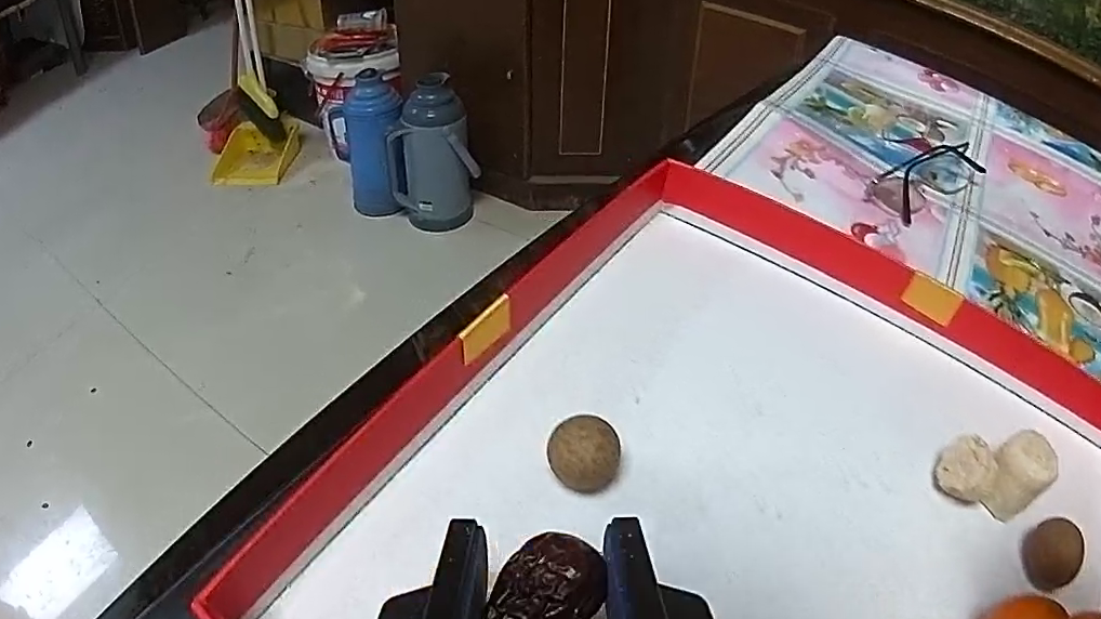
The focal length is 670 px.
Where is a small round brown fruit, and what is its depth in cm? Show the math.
Pixel: (583, 451)
Endpoints: (584, 415), (584, 492)
Span in the image = 492 - 415 = 77 px
True span ≈ 2.3 cm
Depth = focal length × true span / span in the image = 670 × 2.3 / 77 = 20.0 cm
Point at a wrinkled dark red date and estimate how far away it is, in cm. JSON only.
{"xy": [547, 592], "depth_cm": 11.4}
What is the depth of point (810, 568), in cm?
18.5
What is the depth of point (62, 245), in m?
1.57
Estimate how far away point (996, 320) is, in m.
0.23
